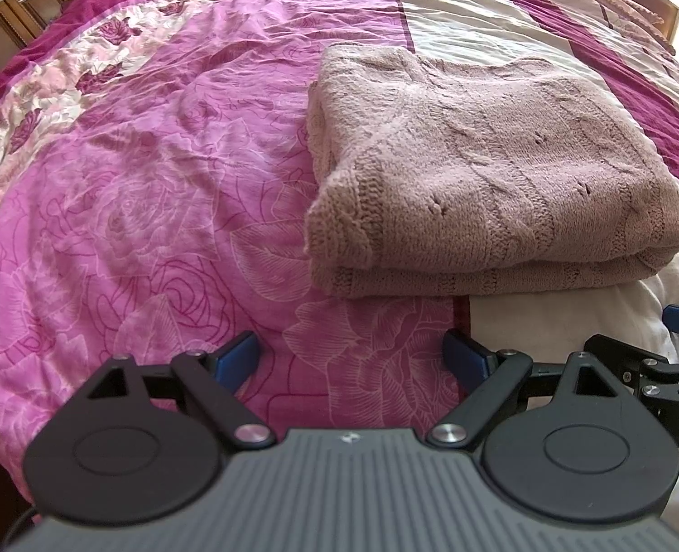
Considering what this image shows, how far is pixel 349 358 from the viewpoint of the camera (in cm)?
15.0

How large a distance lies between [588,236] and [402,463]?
13.0 centimetres

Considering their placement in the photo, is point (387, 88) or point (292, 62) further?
point (292, 62)

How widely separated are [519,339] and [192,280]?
0.564 feet

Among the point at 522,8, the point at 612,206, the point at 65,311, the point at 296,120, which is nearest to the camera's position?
the point at 612,206

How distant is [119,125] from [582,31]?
89.1cm

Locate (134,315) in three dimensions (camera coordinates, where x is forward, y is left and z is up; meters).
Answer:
(0.158, 0.111, -0.023)

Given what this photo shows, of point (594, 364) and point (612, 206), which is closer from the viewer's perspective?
point (594, 364)

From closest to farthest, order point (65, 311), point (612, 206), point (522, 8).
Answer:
point (612, 206) → point (65, 311) → point (522, 8)

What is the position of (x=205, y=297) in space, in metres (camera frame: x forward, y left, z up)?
(0.165, 0.069, -0.012)

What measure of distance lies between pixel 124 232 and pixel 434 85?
233 millimetres

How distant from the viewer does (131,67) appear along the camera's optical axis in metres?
0.39

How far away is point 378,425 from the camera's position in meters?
0.14

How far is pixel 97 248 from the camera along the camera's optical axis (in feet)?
0.60

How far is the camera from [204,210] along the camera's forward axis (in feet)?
0.62

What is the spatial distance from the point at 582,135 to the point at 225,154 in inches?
9.21

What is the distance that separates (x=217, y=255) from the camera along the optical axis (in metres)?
0.17

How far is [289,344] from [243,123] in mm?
187

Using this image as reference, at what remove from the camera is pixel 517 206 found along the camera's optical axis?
0.12m

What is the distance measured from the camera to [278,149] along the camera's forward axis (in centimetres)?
22.4

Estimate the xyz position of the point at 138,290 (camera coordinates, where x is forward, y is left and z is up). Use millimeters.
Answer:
(165, 113, -10)

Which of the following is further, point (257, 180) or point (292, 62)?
point (292, 62)

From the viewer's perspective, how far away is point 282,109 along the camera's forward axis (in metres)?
0.26
